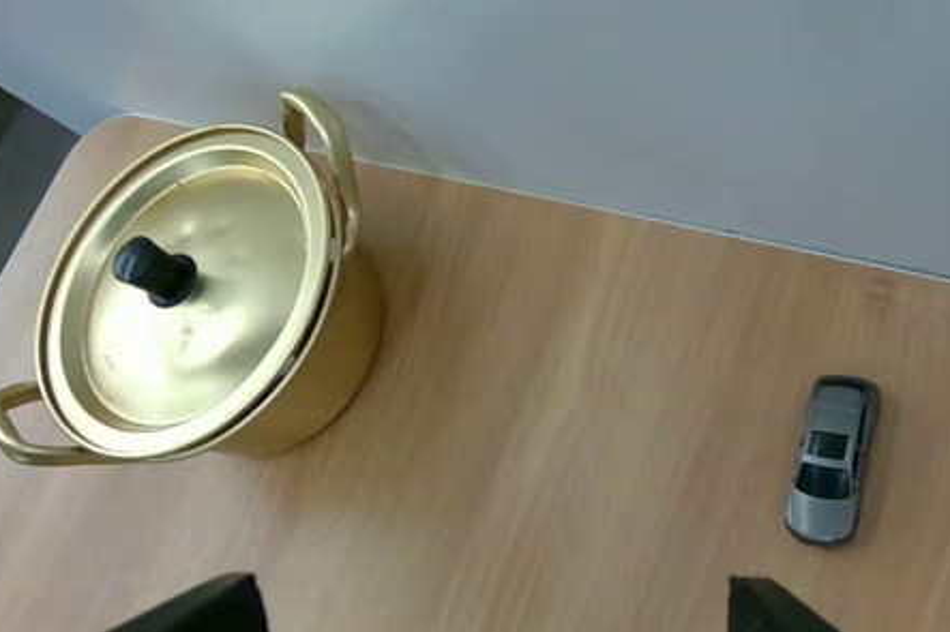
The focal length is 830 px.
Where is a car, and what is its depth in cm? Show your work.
Position in the image: (822, 508)
Edges: (816, 542), (847, 378)
Apparent size = sqrt((847 - 816)^2 + (542 - 378)^2) = 167 px
Actual size ≈ 6.3 cm
Distance = focal length * actual size / apparent size = 830 * 6.3 / 167 = 31.3 cm
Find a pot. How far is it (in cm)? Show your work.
Position in the image: (211, 309)
Edges: (37, 325), (366, 254)
Apparent size = sqrt((366 - 37)^2 + (325 - 254)^2) = 337 px
Actual size ≈ 16.6 cm
Distance = focal length * actual size / apparent size = 830 * 16.6 / 337 = 40.9 cm
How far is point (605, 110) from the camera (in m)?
0.31
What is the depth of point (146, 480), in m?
0.46
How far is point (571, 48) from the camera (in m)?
0.28
